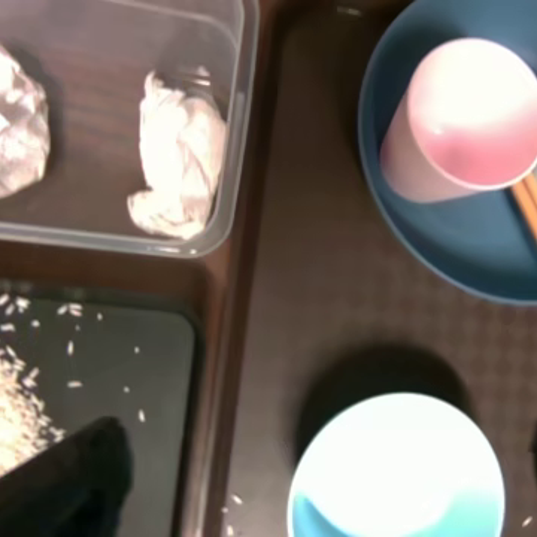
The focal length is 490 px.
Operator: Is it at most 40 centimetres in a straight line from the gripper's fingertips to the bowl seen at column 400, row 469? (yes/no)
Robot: yes
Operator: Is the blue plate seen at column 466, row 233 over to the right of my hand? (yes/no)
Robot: yes
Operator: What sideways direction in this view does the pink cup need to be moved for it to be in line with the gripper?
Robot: left
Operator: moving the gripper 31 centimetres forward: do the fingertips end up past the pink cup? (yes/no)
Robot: yes
